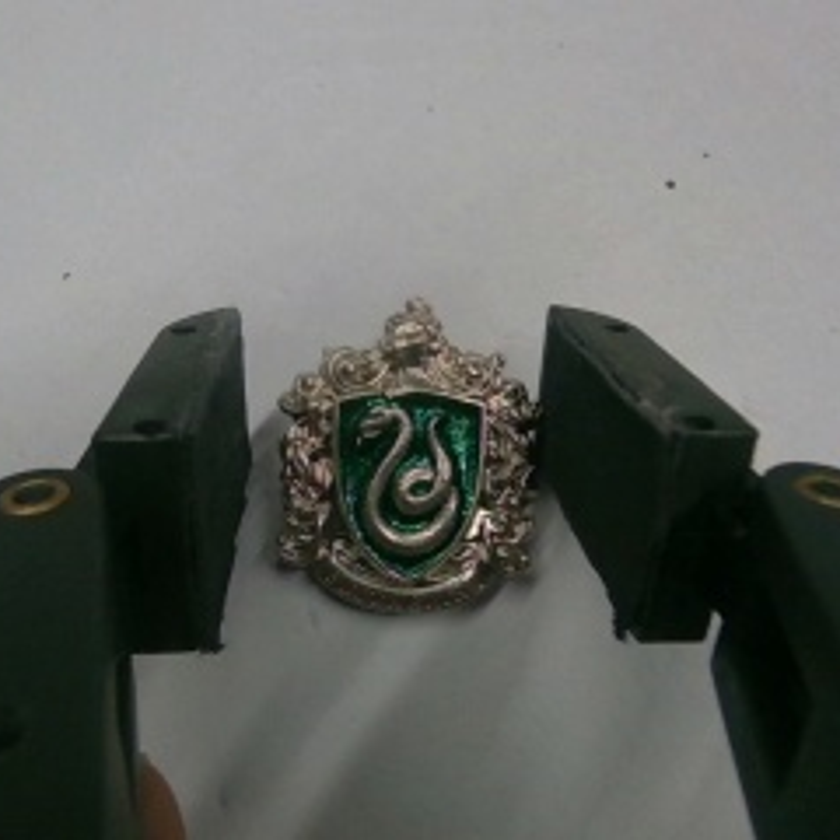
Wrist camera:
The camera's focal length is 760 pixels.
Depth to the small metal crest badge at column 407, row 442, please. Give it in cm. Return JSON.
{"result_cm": 9.7}
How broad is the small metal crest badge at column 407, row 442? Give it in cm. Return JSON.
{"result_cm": 3.0}
